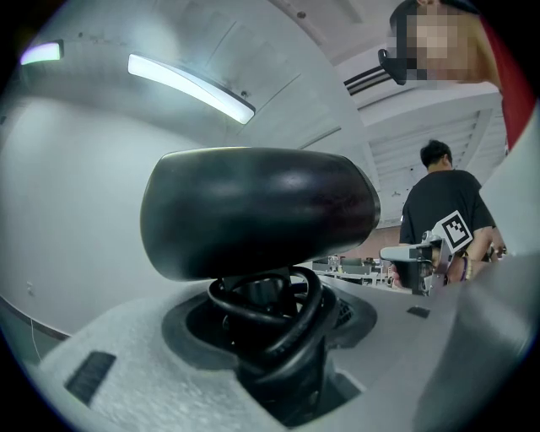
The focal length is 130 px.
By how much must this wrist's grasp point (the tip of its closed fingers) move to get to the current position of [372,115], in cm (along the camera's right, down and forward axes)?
(113.7, -116.7, 85.5)

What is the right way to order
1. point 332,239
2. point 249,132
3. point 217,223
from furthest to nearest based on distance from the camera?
point 249,132 > point 332,239 > point 217,223

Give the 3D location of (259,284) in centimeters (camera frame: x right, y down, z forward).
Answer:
(-0.7, 4.8, 8.0)

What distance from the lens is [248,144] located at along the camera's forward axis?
1712 mm

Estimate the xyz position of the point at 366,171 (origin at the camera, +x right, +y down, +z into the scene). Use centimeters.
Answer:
(191.5, -85.3, 209.6)

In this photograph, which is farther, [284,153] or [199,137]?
[199,137]

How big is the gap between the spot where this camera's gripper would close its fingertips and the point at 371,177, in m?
2.68

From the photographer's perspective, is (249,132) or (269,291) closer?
(269,291)

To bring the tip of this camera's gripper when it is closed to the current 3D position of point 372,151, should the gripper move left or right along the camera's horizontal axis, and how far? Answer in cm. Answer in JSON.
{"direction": "right", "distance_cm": 147.7}

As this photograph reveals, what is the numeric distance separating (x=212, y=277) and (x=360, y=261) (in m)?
4.00

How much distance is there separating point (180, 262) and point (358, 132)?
1.84m

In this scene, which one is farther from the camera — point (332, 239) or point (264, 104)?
point (264, 104)

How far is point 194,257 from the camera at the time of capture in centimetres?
6.2

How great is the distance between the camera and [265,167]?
6.9 centimetres

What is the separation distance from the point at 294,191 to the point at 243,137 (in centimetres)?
197.6

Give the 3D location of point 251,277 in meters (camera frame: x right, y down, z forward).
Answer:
(-0.013, 0.044, 0.083)

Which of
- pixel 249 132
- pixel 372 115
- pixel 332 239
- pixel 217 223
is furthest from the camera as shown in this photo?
pixel 249 132

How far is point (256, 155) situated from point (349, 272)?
4.04 metres

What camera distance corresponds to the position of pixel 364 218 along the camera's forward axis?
83mm

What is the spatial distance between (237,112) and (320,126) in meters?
1.06

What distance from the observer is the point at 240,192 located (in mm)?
63

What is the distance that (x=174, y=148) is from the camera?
102.7cm

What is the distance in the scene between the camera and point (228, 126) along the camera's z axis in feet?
4.78

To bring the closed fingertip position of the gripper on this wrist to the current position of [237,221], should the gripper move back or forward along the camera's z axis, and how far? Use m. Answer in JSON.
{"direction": "back", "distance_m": 0.047}

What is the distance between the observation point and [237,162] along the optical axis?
0.07m

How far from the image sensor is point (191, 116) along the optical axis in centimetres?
116.7

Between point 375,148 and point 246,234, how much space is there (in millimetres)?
2195
